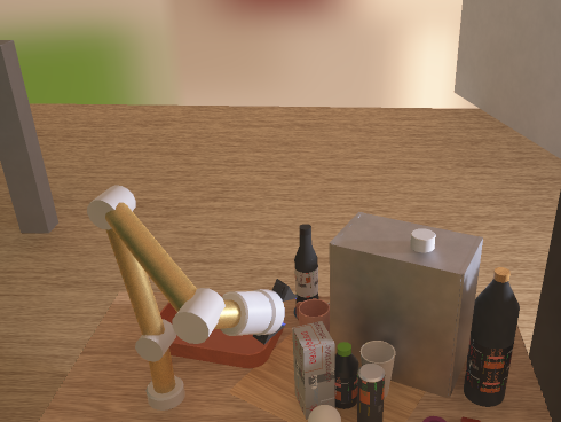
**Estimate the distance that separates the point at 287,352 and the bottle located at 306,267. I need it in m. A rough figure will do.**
0.2 metres

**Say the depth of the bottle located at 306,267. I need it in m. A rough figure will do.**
1.5 metres

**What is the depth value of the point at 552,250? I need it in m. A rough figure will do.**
1.5 metres

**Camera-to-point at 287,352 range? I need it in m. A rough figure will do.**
1.4 metres

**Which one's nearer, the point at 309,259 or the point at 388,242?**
the point at 388,242

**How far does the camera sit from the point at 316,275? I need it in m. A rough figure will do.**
1.5 metres

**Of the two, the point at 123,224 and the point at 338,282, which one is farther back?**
the point at 338,282

